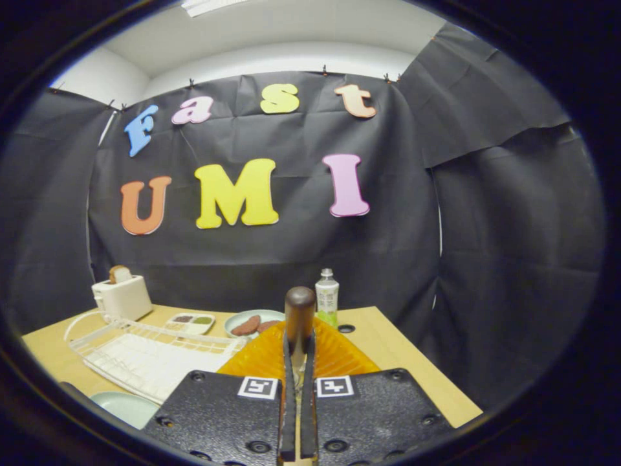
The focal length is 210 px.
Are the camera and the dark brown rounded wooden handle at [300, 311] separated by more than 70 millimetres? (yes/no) yes
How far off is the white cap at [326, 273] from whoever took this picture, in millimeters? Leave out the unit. 550
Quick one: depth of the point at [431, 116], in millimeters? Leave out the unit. 728
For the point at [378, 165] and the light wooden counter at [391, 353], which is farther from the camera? point at [378, 165]
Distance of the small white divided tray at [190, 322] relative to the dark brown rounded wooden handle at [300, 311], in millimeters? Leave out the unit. 669
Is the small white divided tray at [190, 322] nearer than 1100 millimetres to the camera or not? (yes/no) yes
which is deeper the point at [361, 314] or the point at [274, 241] point at [274, 241]
